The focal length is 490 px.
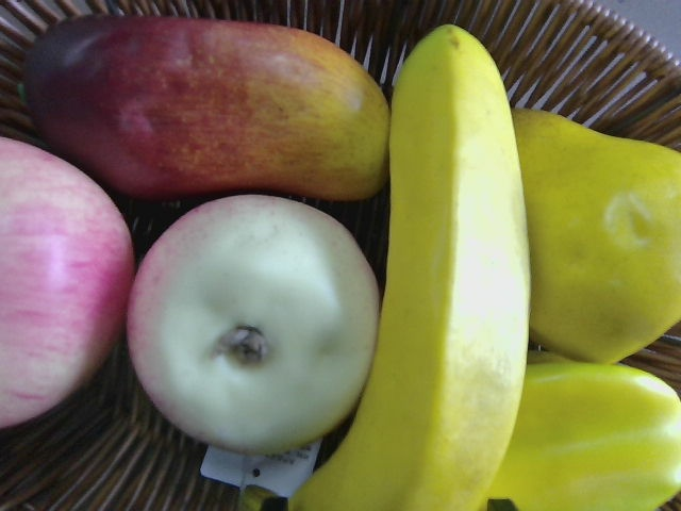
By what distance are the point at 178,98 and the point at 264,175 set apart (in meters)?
0.032

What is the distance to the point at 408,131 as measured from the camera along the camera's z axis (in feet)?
0.466

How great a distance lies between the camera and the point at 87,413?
191mm

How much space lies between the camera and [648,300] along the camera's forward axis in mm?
138

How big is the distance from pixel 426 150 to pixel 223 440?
9.5cm

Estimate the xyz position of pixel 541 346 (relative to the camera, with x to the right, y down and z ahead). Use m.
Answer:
(0.069, 0.032, 0.171)

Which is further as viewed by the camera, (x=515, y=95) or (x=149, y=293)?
(x=515, y=95)

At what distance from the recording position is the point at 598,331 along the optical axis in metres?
0.145

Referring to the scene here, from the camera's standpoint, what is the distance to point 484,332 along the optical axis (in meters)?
0.118

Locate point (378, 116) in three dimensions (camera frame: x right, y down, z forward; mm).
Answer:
(11, -43, 154)

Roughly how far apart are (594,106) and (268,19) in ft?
0.414

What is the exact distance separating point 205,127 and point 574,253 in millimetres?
111

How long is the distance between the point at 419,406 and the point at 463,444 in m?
0.013

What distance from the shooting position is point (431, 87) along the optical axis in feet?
0.454

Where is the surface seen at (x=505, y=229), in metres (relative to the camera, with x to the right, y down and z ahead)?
(0.042, -0.006, 0.127)

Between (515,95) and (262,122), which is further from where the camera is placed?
(515,95)

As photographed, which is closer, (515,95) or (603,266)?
(603,266)

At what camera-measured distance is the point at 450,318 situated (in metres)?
0.116

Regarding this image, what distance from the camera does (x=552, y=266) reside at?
0.469 feet

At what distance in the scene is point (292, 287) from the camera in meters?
0.128

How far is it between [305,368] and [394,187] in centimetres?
5.7
